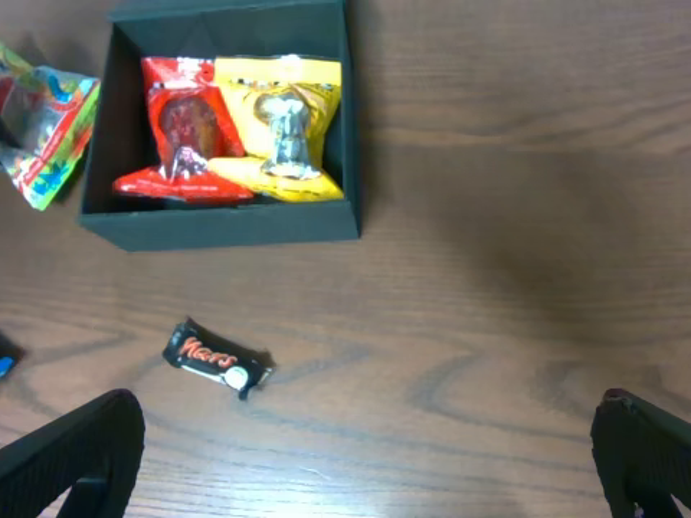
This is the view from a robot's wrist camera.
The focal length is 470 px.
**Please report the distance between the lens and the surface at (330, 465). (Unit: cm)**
34.4 cm

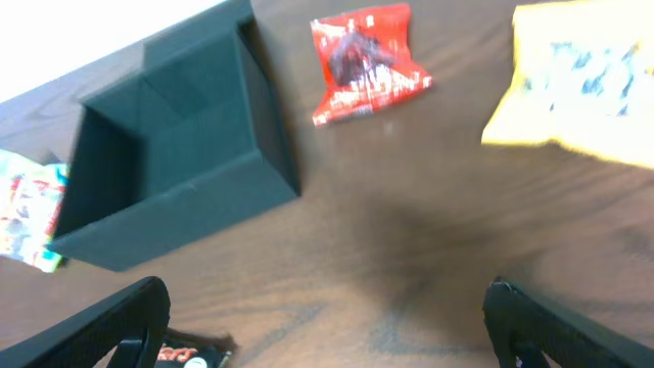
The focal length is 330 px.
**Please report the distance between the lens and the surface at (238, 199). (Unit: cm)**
27.7 cm

